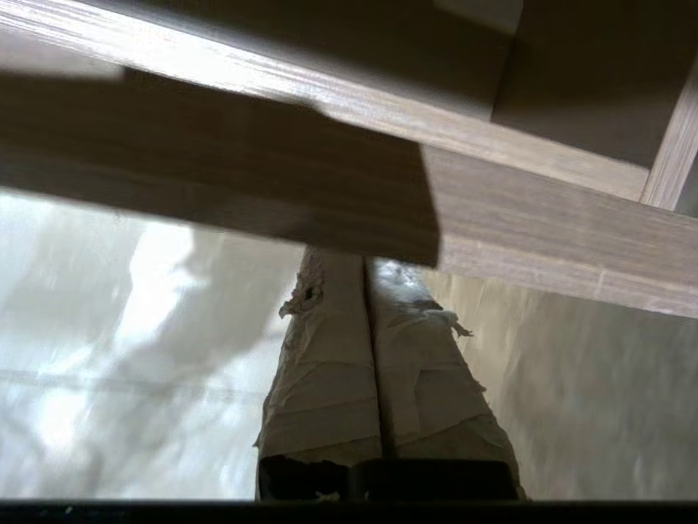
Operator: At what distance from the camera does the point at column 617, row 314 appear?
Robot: 12.4 in
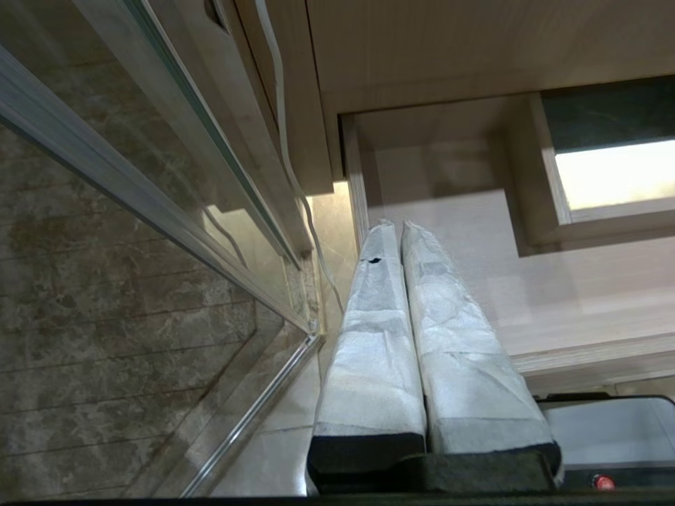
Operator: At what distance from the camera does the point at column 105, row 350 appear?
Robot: 35.0 in
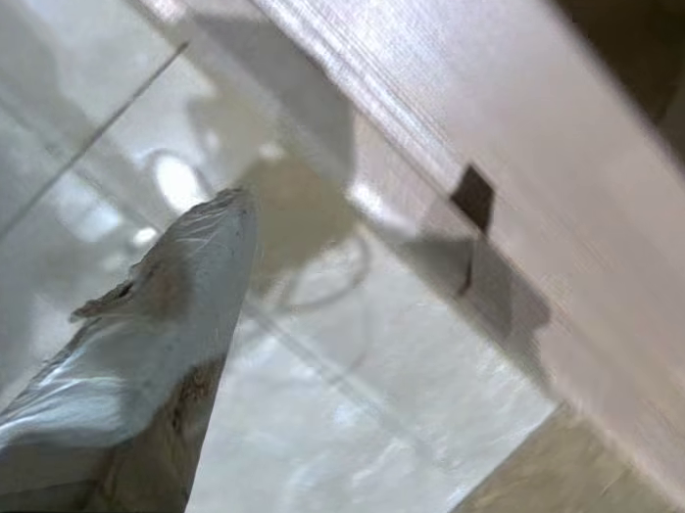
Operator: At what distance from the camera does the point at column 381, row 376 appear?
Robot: 27.4 in
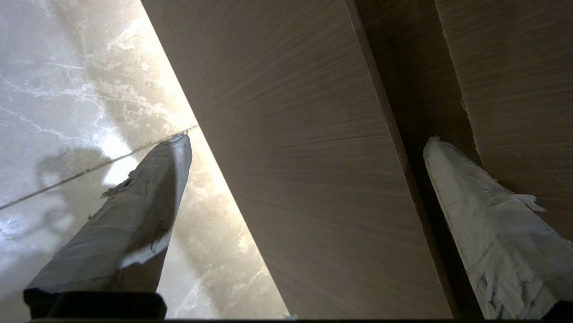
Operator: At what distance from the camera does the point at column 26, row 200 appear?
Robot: 16.6 in
